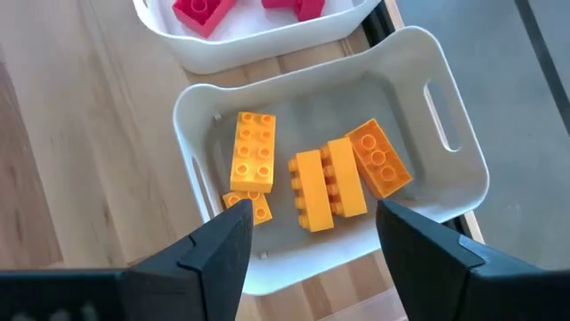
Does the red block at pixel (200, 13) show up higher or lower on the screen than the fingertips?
In the shot, the red block at pixel (200, 13) appears higher than the fingertips.
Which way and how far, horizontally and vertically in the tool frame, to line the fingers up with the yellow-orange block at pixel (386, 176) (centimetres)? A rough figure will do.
To center the yellow-orange block at pixel (386, 176) on the tool axis, the gripper moves 7 centimetres right and 5 centimetres down.
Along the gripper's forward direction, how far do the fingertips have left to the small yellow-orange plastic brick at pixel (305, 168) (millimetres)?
Projected onto the approach axis, the distance from the fingertips to the small yellow-orange plastic brick at pixel (305, 168) comes to 121 millimetres.
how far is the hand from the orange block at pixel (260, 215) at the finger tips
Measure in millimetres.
Right now, the orange block at pixel (260, 215) is 133 millimetres from the gripper tips.
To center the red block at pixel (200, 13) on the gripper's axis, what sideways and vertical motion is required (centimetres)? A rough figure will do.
To center the red block at pixel (200, 13) on the tool axis, the gripper moves 9 centimetres left and 9 centimetres up.
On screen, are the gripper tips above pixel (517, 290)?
Yes.
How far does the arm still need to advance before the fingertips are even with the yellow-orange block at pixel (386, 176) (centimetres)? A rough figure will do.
Ignoring sideways offset, the yellow-orange block at pixel (386, 176) is ahead of the fingertips along the tool axis by 14 centimetres.
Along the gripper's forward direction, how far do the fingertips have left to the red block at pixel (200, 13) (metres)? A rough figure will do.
Along where the gripper points, the separation between its tips and the red block at pixel (200, 13) is 0.18 metres.
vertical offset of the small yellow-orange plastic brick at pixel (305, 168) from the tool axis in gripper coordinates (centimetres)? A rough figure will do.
The up/down move of the end effector in its own frame that lines it up with the small yellow-orange plastic brick at pixel (305, 168) is 3 centimetres down.
